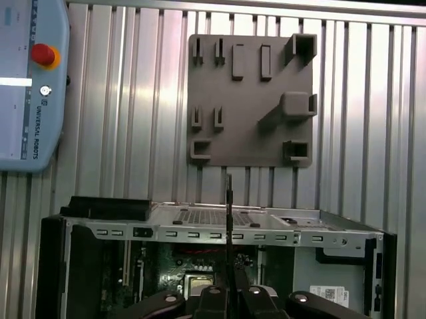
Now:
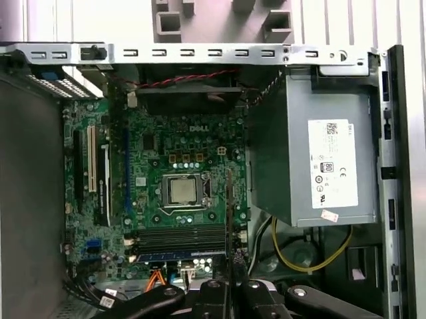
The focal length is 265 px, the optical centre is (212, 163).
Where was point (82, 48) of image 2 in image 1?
[134, 228]
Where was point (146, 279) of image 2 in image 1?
out of view
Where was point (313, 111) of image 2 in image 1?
[315, 278]
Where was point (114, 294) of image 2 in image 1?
out of view
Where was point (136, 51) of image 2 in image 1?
[175, 233]
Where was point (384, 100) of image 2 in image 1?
[376, 277]
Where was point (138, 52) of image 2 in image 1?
[177, 233]
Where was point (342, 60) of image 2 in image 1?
[343, 243]
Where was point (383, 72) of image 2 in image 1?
[378, 254]
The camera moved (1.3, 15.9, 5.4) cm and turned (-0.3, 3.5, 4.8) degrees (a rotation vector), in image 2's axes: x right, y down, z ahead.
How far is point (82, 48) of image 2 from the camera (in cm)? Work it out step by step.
Match in image 1: (134, 228)
Lens distortion: small
Without the rotation = (134, 228) rotated by (0.3, -3.5, -4.8) degrees = (122, 235)
Disparity in y = 235 - 48 = 187 px
Pixels from centre = 235 - 163 = 72 px
Depth = (focal length · move down - pixels from centre · move ahead) / disparity = (265 · 15.9 - 72 · 5.4) / 187 = (4213.5 - 388.8) / 187 = 3824.7 / 187 = 20.5 cm
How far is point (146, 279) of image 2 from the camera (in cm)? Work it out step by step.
Match in image 1: out of view, so can't triangulate
Depth by eye ≈ 35.2 cm
